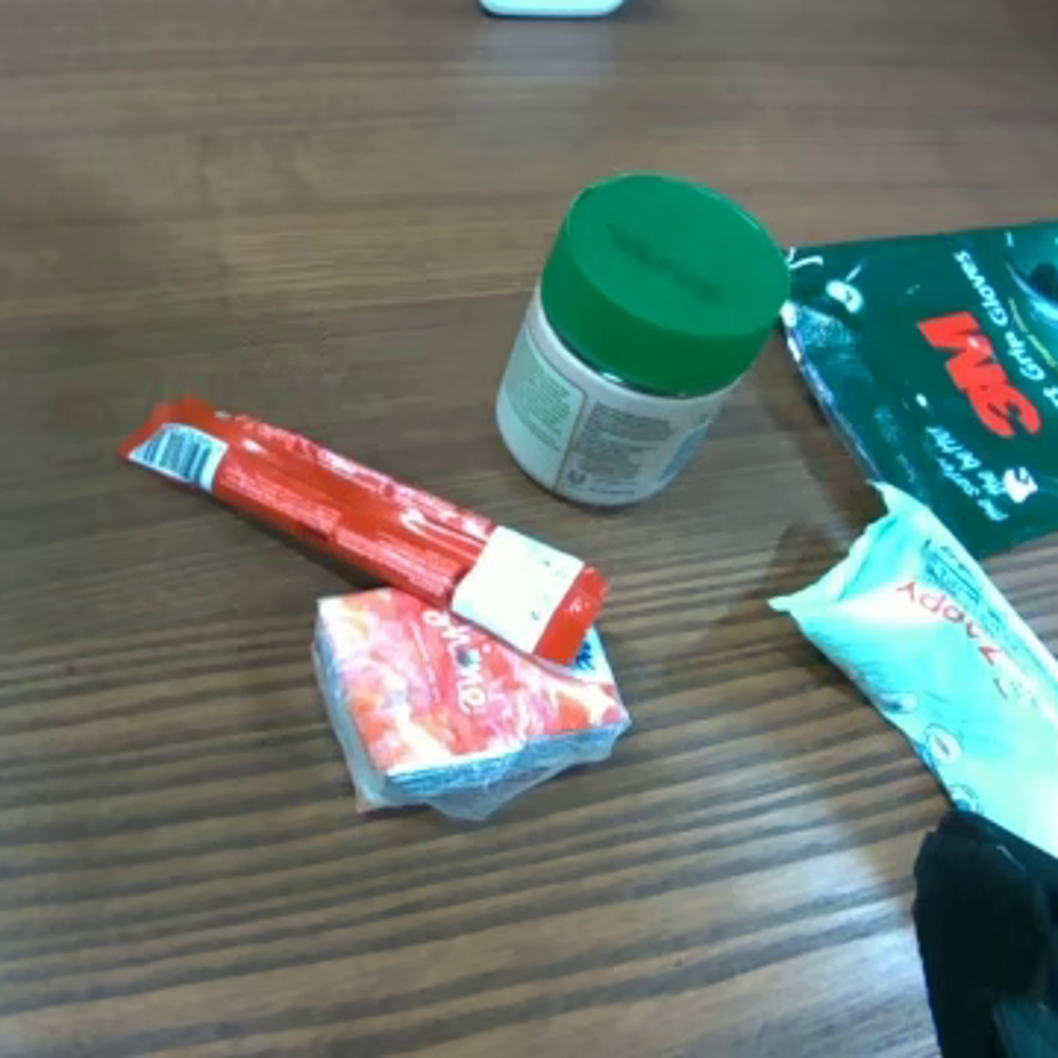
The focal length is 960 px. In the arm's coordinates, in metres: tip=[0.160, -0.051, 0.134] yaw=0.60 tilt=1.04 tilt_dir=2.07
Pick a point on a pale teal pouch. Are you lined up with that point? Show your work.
Pale teal pouch: at (1024, 745)
Spot straight below the gripper: (315, 1026)
Offset right in the picture ≈ 0.195 m
Offset up in the picture ≈ 0.073 m
Picture right, in the arm's axes = (cos(yaw), sin(yaw)) = (cos(0.60), sin(0.60)) = (0.825, 0.565)
Picture up, in the arm's axes = (-sin(yaw), cos(yaw)) = (-0.565, 0.825)
Move = offset right × picture right + offset up × picture up = 0.195 × (0.825, 0.565) + 0.073 × (-0.565, 0.825) = (0.120, 0.170) m
Goal = tip + move = (0.160, -0.051) + (0.120, 0.170) = (0.280, 0.119) m
Distance to move = √(0.120² + 0.170²) = 0.208 m
Lined up (within 0.02 m)? 0.208 ≥ 0.02, so no
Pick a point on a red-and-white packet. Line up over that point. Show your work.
Red-and-white packet: at (468, 562)
Spot straight below the gripper: (315, 1026)
Offset right in the picture ≈ 0.030 m
Offset up in the picture ≈ 0.106 m
Picture right, in the arm's axes = (cos(yaw), sin(yaw)) = (cos(0.60), sin(0.60)) = (0.825, 0.565)
Picture up, in the arm's axes = (-sin(yaw), cos(yaw)) = (-0.565, 0.825)
Move = offset right × picture right + offset up × picture up = 0.030 × (0.825, 0.565) + 0.106 × (-0.565, 0.825) = (-0.035, 0.104) m
Goal = tip + move = (0.160, -0.051) + (-0.035, 0.104) = (0.125, 0.053) m
Distance to move = √((-0.035)² + 0.104²) = 0.110 m
Lined up to begin with (within 0.02 m)? 0.110 ≥ 0.02, so no
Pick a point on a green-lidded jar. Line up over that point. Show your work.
Green-lidded jar: at (656, 298)
Spot straight below the gripper: (315, 1026)
Offset right in the picture ≈ 0.073 m
Offset up in the picture ≈ 0.165 m
Picture right, in the arm's axes = (cos(yaw), sin(yaw)) = (cos(0.60), sin(0.60)) = (0.825, 0.565)
Picture up, in the arm's axes = (-sin(yaw), cos(yaw)) = (-0.565, 0.825)
Move = offset right × picture right + offset up × picture up = 0.073 × (0.825, 0.565) + 0.165 × (-0.565, 0.825) = (-0.033, 0.177) m
Goal = tip + move = (0.160, -0.051) + (-0.033, 0.177) = (0.127, 0.126) m
Distance to move = √((-0.033)² + 0.177²) = 0.180 m
Lined up to begin with (within 0.02 m)? 0.180 ≥ 0.02, so no
